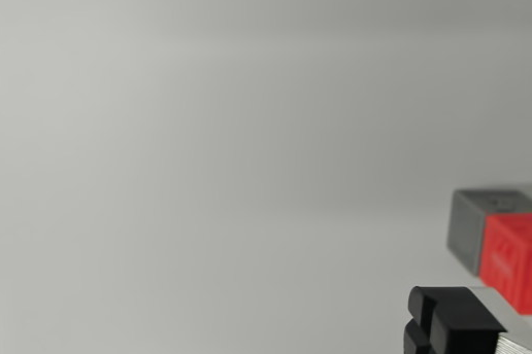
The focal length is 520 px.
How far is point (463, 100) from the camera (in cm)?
42.5
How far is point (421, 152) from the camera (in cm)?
43.7
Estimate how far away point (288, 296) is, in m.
0.475
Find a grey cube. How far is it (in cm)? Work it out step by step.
Location: (472, 204)
Endpoints: (451, 250), (504, 189)
Span in pixels = √((504 − 451)² + (250 − 189)²) = 81 px
Real span ≈ 6.8 cm
Distance = focal length × real span ÷ span in pixels = 520 × 6.8 ÷ 81 = 43.7 cm
